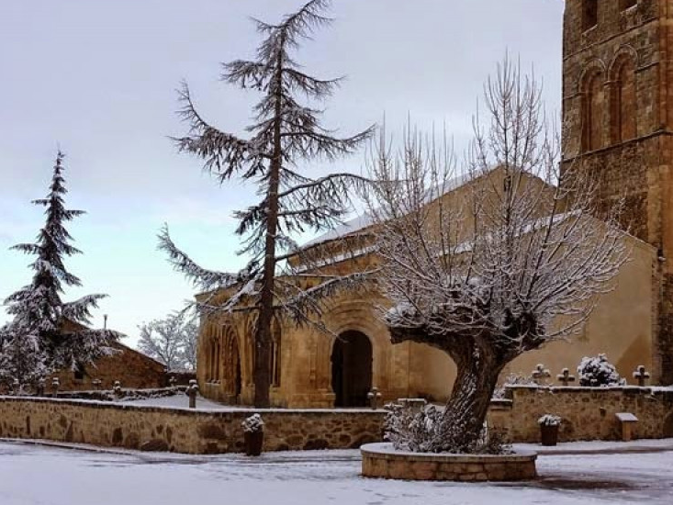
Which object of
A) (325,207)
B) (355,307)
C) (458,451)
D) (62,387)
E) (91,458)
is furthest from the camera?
(62,387)

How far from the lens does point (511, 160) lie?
60.9 ft

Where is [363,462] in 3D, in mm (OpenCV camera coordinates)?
(409, 3211, 16796)

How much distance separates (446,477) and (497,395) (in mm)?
11798

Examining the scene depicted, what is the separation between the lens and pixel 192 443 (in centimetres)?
2175

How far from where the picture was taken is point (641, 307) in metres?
33.8

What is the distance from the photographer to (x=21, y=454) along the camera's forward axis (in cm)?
2189

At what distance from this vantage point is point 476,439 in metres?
16.9

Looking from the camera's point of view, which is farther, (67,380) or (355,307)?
(67,380)

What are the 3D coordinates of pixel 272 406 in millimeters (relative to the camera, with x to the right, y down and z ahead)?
(-2026, 4861, 34819)

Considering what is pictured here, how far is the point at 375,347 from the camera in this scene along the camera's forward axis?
34.9m

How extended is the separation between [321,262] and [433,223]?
9079 mm

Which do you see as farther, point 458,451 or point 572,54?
point 572,54

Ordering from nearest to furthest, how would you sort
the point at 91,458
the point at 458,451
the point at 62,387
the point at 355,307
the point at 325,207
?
1. the point at 458,451
2. the point at 91,458
3. the point at 325,207
4. the point at 355,307
5. the point at 62,387

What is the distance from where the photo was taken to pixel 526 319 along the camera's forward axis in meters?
17.3

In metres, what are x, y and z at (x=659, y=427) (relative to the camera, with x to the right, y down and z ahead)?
(8.22, 4.45, 27.59)

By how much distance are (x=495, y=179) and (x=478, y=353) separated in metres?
3.89

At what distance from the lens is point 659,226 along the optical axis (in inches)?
1373

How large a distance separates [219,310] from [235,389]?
643 inches

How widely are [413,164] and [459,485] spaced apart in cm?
607

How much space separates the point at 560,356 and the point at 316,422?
37.8 ft

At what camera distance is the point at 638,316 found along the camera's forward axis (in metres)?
33.7

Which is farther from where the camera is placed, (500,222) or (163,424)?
(163,424)
